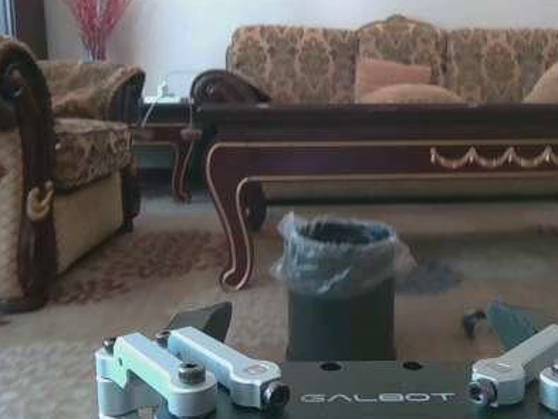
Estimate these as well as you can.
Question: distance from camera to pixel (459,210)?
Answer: 2577 millimetres

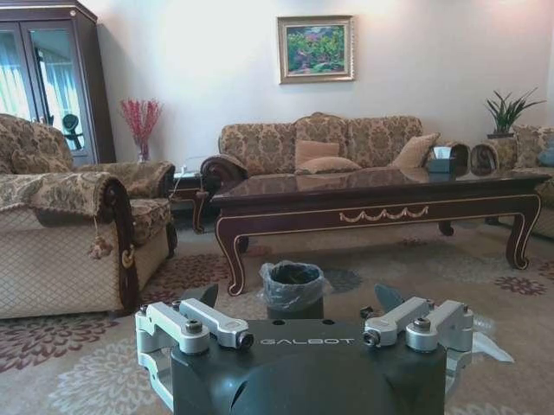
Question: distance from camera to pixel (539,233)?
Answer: 2276 millimetres

